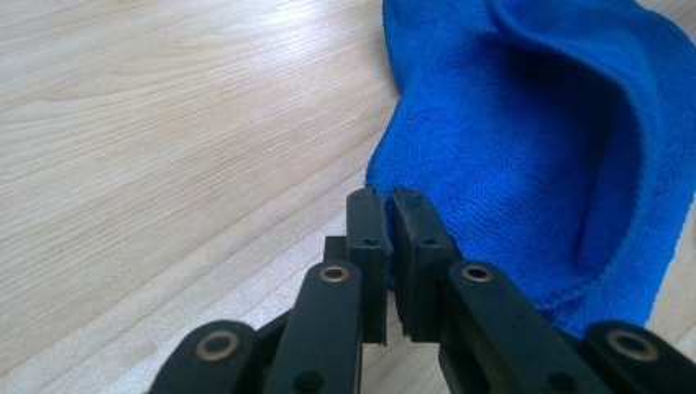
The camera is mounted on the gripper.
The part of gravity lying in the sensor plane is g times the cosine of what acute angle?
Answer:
approx. 60 degrees
